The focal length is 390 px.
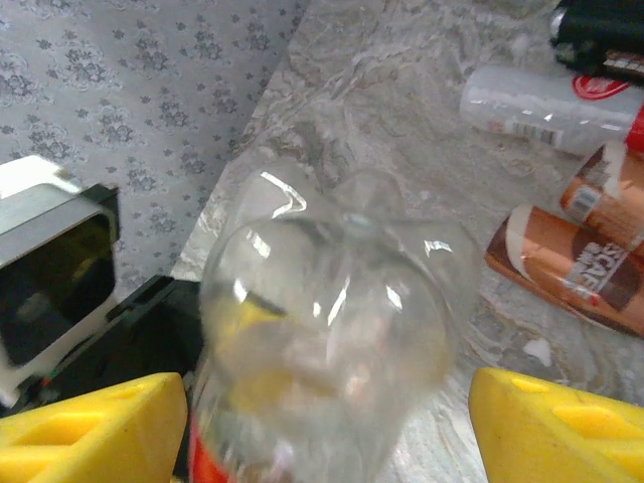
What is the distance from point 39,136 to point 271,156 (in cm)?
30.5

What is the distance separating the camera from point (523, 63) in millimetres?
374

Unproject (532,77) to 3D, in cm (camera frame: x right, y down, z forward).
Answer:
(17.0, -13.3, 31.7)

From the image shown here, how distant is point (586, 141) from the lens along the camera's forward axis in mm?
291

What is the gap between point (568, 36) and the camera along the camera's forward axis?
0.30m

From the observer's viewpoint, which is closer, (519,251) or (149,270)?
(519,251)

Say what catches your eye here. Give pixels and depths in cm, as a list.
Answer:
- pale bottle [543,106]: 30.4 cm

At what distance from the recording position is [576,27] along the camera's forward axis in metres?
0.29

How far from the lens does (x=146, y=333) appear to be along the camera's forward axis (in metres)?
0.17

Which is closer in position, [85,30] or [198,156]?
[85,30]

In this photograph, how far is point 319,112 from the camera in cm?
53.9

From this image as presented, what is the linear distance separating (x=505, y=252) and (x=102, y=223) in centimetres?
25.8

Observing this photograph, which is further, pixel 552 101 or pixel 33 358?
pixel 552 101

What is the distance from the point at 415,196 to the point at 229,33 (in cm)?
41.3

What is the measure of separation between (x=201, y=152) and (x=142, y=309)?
0.54 meters

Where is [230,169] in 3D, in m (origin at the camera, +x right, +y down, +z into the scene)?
(-0.151, -0.118, 0.640)

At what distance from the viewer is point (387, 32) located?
49.5 cm

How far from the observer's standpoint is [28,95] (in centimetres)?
48.7
